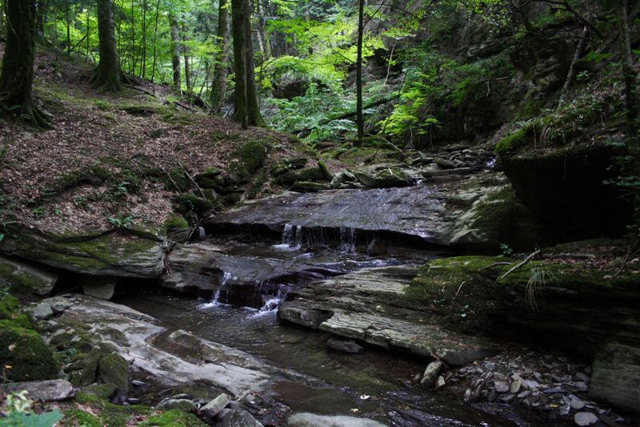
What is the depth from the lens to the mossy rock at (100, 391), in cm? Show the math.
Edges: (80, 391), (116, 391)
Real size across the view ≈ 37.8 cm
Size in pixels = 116 − 80 = 36 px
Focal length ≈ 380 px
Depth = focal length × real size ÷ size in pixels = 380 × 37.8 ÷ 36 = 399.0 cm
